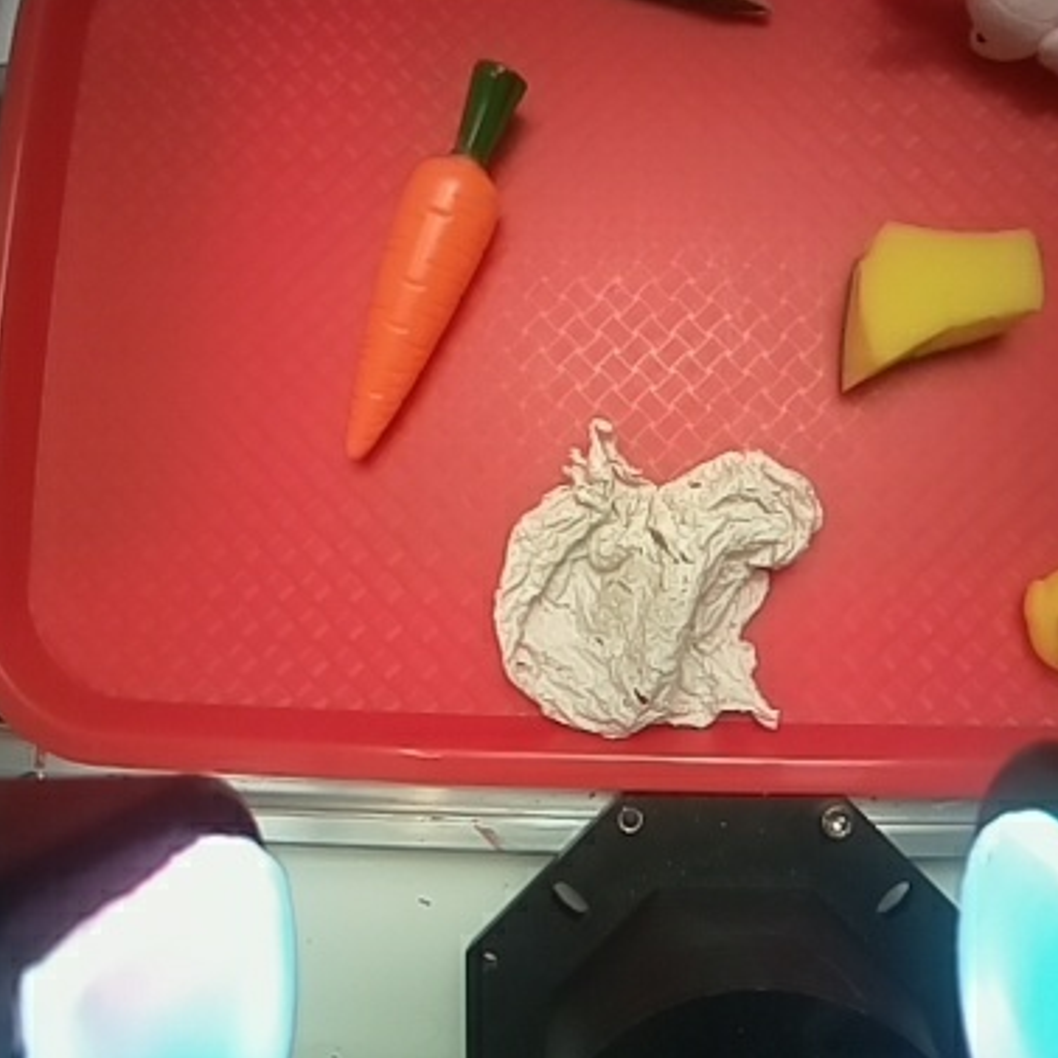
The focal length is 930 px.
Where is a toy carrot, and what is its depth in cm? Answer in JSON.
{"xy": [427, 265], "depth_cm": 29.2}
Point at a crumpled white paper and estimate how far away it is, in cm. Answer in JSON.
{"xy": [646, 585], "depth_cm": 27.6}
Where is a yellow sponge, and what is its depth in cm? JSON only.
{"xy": [938, 298], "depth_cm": 27.6}
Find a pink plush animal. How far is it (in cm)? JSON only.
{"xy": [1048, 9], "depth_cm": 27.9}
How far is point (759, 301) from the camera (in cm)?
30.2
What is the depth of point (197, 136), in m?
0.32
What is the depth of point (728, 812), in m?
0.28
